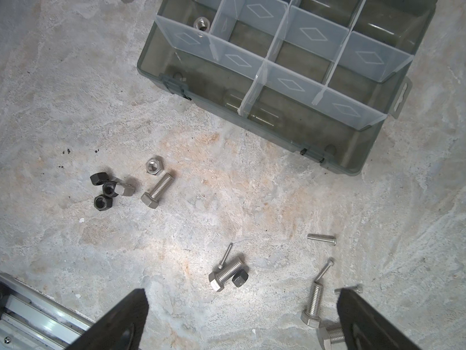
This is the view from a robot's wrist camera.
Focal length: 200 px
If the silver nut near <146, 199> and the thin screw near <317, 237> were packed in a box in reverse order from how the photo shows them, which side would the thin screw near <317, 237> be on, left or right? left
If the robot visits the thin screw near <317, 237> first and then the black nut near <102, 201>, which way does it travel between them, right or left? left
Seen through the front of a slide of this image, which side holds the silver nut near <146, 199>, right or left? left
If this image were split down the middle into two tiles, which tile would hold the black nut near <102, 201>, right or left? left
